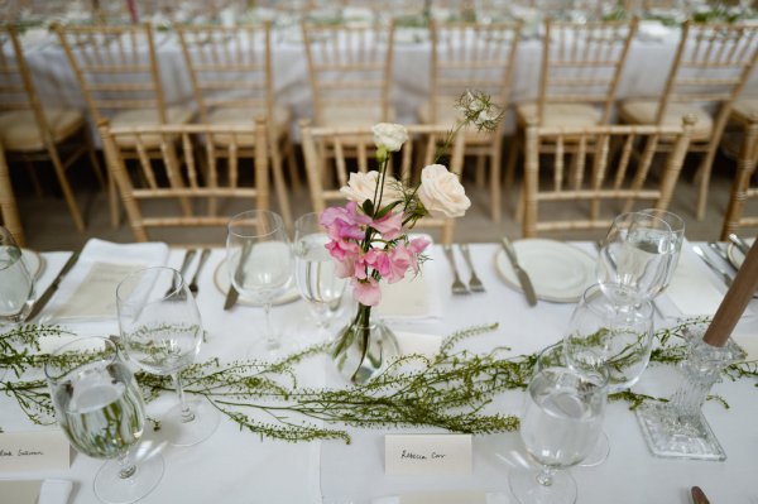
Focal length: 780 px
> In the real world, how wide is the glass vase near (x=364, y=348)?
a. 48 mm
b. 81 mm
b
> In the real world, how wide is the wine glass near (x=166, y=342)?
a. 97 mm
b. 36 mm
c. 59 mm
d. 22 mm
a
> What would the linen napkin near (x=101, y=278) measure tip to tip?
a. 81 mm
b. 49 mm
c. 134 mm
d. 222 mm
d
